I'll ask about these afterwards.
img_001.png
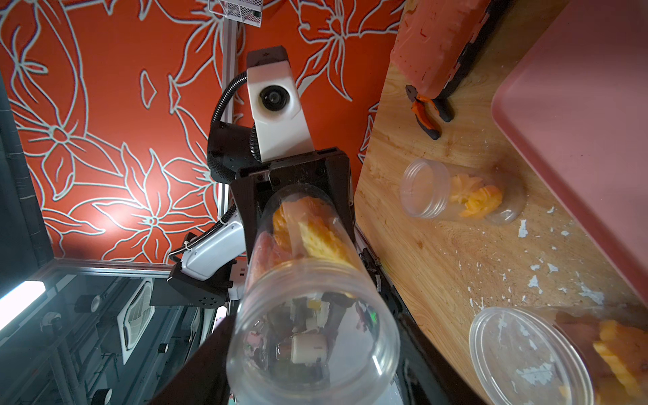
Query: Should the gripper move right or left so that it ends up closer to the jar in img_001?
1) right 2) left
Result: 1) right
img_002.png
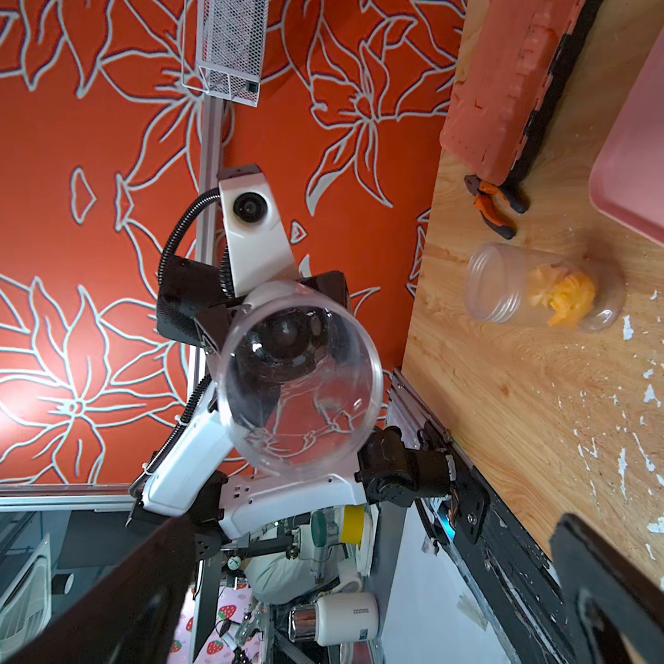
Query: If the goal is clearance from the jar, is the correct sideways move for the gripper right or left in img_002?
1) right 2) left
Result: 2) left
